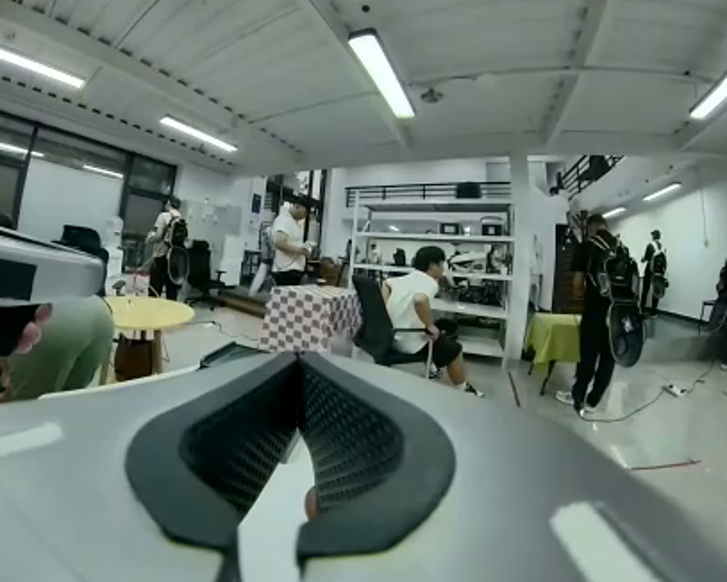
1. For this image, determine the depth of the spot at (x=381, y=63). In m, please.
about 1.57 metres
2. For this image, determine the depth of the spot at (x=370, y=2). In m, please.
about 1.27 metres
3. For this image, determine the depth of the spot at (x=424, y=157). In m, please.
about 3.80 metres
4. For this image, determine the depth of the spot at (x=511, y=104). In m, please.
about 2.56 metres
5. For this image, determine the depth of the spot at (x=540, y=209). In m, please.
about 5.10 metres
